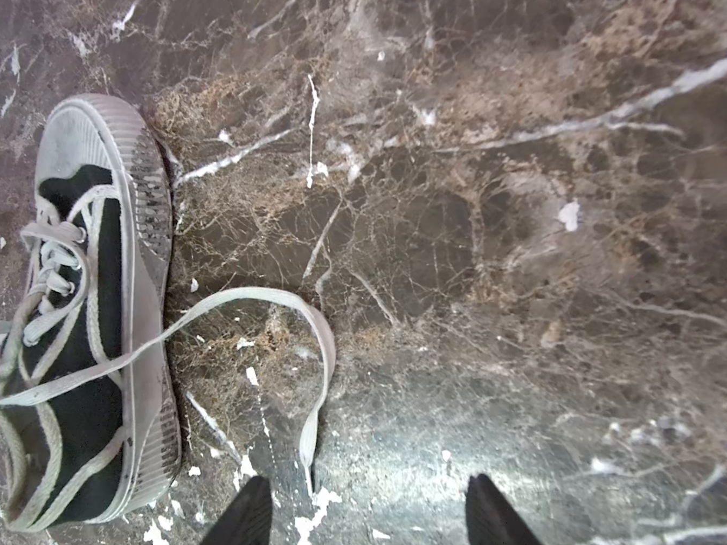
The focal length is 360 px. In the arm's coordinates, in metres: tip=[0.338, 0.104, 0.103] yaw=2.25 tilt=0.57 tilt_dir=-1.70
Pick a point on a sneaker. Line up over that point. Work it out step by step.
Sneaker: pixel (80, 399)
Where the gripper would land: (439, 386)
Offset right in the image: about -0.177 m
Offset up in the image: about -0.010 m
Image right, in the arm's axes = (cos(yaw), sin(yaw)) = (cos(2.25), sin(2.25)) = (-0.628, 0.778)
Image up, in the arm's axes = (-sin(yaw), cos(yaw)) = (-0.778, -0.628)
Move = offset right * image right + offset up * image up = -0.177 * (-0.628, 0.778) + (-0.010) * (-0.778, -0.628) = (0.119, -0.131) m
Goal = tip + move = (0.338, 0.104) + (0.119, -0.131) = (0.457, -0.027) m
Distance to move = sqrt(0.119^2 + (-0.131)^2) = 0.177 m
Lined up before moving (within 0.02 m)? 0.177 >= 0.02, so no
